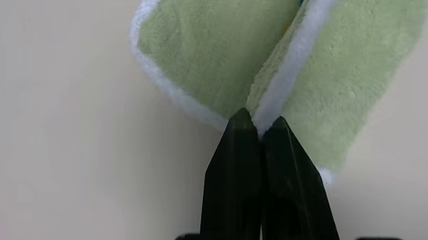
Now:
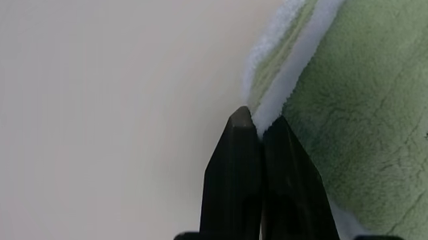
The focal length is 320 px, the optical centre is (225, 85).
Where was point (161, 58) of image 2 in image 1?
[57, 42]
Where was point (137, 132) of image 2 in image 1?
[46, 117]
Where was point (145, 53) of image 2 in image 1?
[39, 41]
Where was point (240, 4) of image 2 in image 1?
out of view
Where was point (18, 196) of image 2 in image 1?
out of view
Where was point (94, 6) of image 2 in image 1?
out of view
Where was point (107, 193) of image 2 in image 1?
[25, 184]
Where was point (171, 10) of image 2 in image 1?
out of view
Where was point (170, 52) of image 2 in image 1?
[66, 35]
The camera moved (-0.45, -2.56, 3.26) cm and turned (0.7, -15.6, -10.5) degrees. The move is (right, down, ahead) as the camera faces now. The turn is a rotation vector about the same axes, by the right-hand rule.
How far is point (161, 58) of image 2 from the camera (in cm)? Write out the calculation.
Match in image 1: (57, 42)
Lens distortion: small
Corrected for the turn = (57, 42) rotated by (-0.7, 15.6, 10.5) degrees = (165, 30)
Shift in y = 30 - 58 = -28 px
Pixels from centre = 30 - 85 = -55 px
Depth = (focal length · move down - pixels from centre · move ahead) / shift = (320 · (-2.56) - (-55) · 3.26) / (-28) = (-819.2 - (-179.3)) / (-28) = -639.9 / (-28) = 22.9 cm
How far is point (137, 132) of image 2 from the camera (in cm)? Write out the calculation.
Match in image 1: (46, 117)
Lens distortion: small
Corrected for the turn = (46, 117) rotated by (-0.7, 15.6, 10.5) degrees = (144, 95)
Shift in y = 95 - 132 = -37 px
Pixels from centre = 95 - 85 = 10 px
Depth = (focal length · move down - pixels from centre · move ahead) / shift = (320 · (-2.56) - 10 · 3.26) / (-37) = (-819.2 - 32.6) / (-37) = -851.8 / (-37) = 23.0 cm
